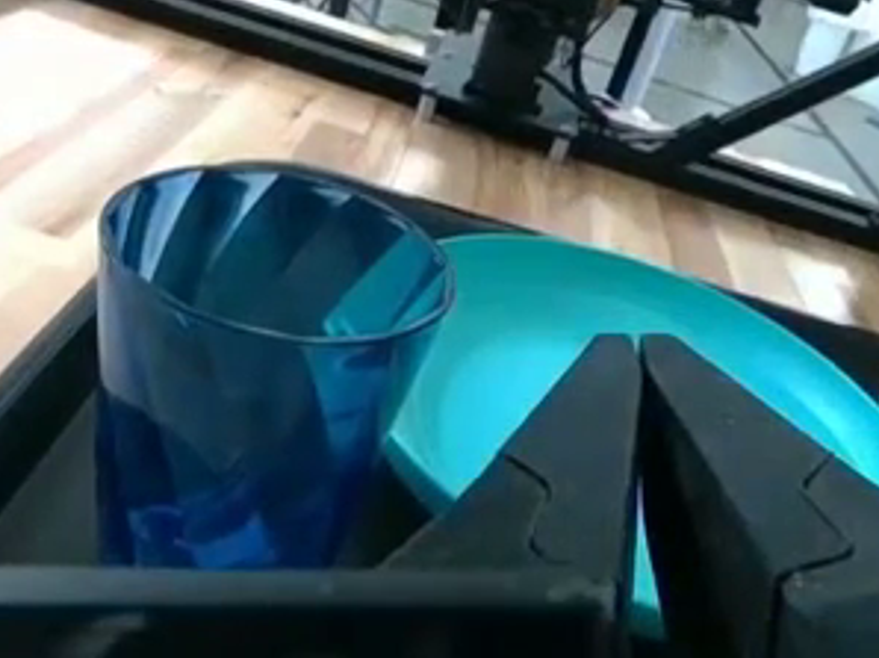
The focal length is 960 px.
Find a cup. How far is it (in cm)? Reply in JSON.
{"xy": [272, 281], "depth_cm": 29.2}
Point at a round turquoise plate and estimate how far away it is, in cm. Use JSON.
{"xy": [547, 293], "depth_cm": 50.1}
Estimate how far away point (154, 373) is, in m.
0.222
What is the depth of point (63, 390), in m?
0.329
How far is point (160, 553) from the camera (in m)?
0.246
